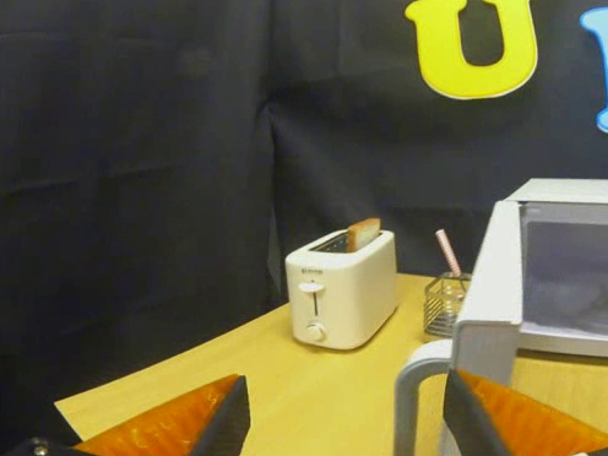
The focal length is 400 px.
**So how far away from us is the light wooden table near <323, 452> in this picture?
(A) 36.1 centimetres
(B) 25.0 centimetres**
A

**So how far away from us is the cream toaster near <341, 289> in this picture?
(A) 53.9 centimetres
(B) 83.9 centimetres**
A

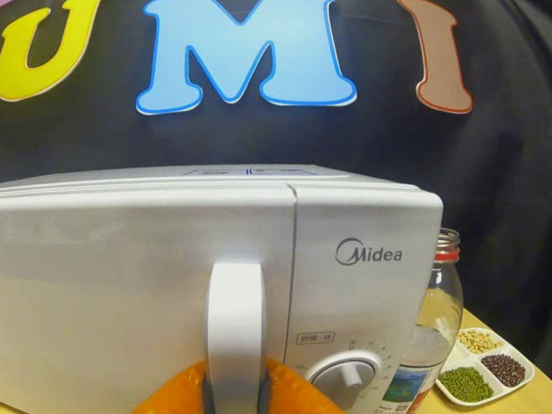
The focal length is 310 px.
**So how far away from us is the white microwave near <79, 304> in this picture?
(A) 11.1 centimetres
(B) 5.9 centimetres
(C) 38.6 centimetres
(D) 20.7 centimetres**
A

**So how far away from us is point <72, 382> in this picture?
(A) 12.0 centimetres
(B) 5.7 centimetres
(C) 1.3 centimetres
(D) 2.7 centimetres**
A

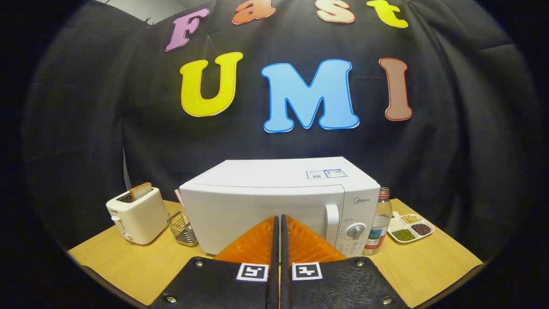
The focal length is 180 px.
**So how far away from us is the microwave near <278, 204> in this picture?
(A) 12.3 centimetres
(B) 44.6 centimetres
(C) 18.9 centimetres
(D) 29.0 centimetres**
D

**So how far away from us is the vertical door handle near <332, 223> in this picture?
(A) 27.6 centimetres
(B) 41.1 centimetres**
A

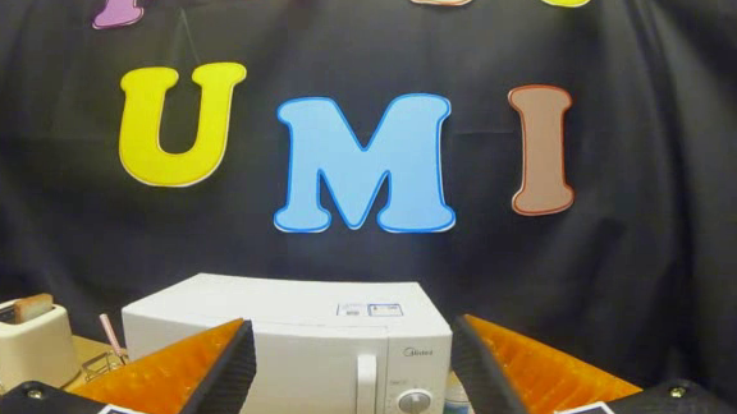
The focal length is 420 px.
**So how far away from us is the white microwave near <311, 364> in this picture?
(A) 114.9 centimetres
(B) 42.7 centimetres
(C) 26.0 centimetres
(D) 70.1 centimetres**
B

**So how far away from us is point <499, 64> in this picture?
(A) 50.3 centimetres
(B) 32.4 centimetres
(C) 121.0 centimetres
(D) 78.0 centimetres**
D

